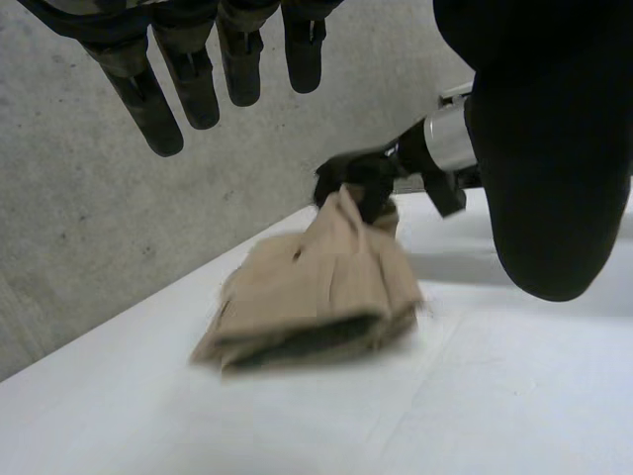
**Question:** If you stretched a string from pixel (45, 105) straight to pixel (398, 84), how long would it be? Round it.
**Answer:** approximately 43 inches

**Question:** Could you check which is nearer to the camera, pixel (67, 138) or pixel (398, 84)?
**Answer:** pixel (67, 138)

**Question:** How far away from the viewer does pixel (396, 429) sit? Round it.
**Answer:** approximately 11 inches

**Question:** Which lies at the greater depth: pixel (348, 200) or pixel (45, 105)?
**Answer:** pixel (45, 105)

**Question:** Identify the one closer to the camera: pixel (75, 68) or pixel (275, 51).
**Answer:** pixel (75, 68)

